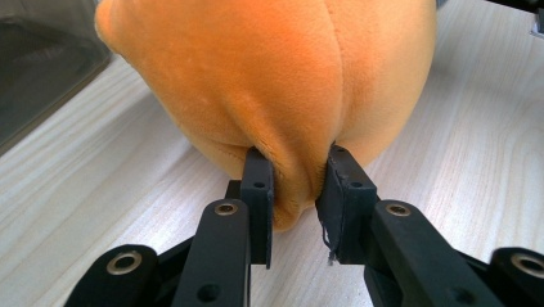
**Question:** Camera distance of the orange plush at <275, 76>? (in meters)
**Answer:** Around 0.088 m

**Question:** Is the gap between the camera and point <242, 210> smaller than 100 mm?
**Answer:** Yes

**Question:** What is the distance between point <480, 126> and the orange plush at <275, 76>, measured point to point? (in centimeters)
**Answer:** Around 16.4 cm

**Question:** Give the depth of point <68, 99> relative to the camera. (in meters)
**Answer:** Around 0.177 m

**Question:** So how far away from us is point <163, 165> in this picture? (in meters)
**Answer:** Around 0.153 m

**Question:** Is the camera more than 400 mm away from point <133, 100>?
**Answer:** No

